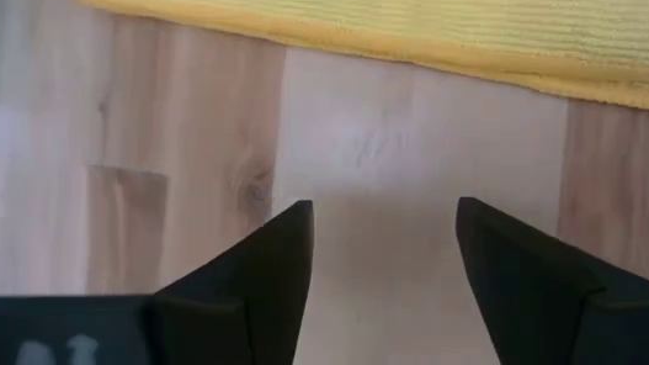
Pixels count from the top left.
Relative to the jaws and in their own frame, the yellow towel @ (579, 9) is five centimetres right, five centimetres up and one centimetre forward.
